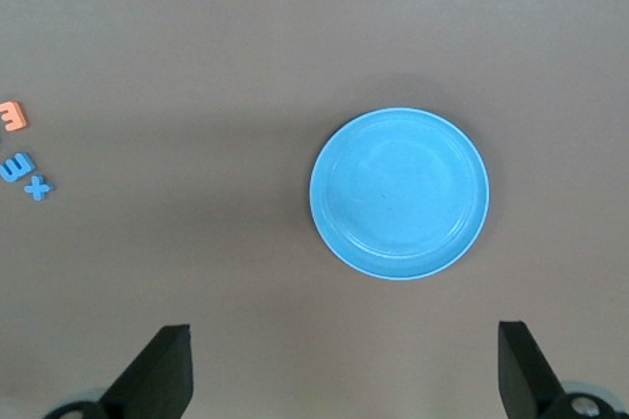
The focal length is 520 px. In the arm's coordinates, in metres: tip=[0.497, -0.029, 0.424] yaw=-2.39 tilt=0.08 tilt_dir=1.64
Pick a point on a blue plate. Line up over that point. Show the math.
Blue plate: pixel (398, 183)
Going straight down, the gripper lands at: (384, 128)
Error right in the image: about 0.014 m
Error up in the image: about -0.065 m
Image right, in the arm's axes = (cos(yaw), sin(yaw)) = (cos(-2.39), sin(-2.39)) = (-0.731, -0.683)
Image up, in the arm's axes = (-sin(yaw), cos(yaw)) = (0.683, -0.731)
Move = error right * image right + error up * image up = 0.014 * (-0.731, -0.683) + (-0.065) * (0.683, -0.731) = (-0.055, 0.038) m
New position = tip + move = (0.497, -0.029) + (-0.055, 0.038) = (0.442, 0.009) m
Distance to move = sqrt((-0.055)^2 + 0.038^2) = 0.067 m
Lined up before moving (within 0.02 m)? 0.067 >= 0.02, so no
